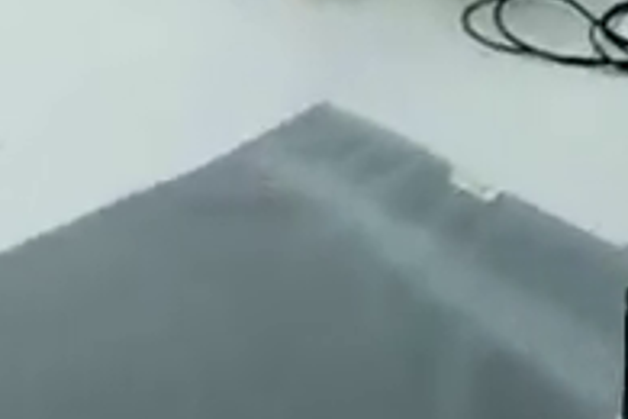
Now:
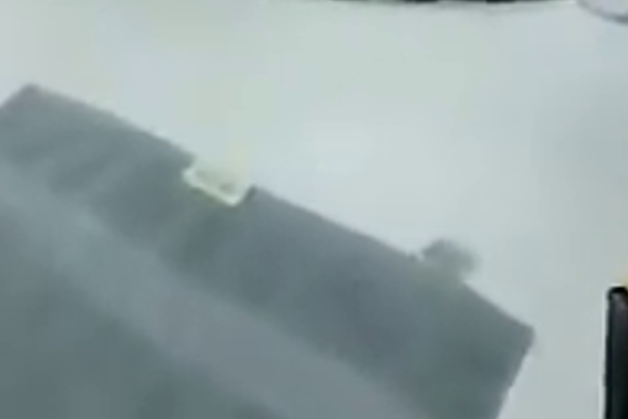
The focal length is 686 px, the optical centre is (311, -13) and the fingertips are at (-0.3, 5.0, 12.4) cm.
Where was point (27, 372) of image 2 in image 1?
[308, 311]
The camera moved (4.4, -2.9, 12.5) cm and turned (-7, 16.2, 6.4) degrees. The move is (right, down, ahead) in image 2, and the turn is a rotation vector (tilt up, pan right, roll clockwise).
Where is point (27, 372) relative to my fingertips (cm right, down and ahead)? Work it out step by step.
Same point in image 1: (308, 311)
Lens distortion: too large to triangulate
Depth by eye ≈ 25.0 cm
Right of the camera ≈ -12.6 cm
Down from the camera ≈ 17.0 cm
Offset = (right, down, depth) - fingertips = (-12.6, 17.0, 25.0) - (-0.3, 5.0, 12.4) = (-12.3, 12.0, 12.6) cm
Between the fingers? no
